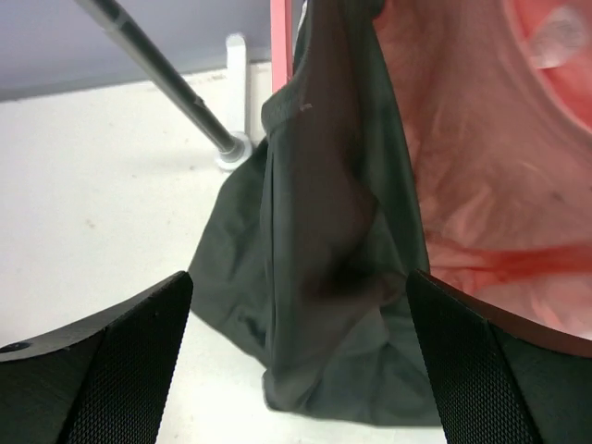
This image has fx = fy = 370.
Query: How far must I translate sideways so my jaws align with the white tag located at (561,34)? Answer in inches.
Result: 5.7 inches to the right, roughly.
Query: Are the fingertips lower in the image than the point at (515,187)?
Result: Yes.
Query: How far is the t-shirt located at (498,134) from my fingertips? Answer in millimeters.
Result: 202 millimeters from the fingertips.
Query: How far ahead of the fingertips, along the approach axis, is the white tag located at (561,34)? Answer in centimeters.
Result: Looks like 12.8 centimeters.
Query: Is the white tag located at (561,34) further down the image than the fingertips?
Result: No.
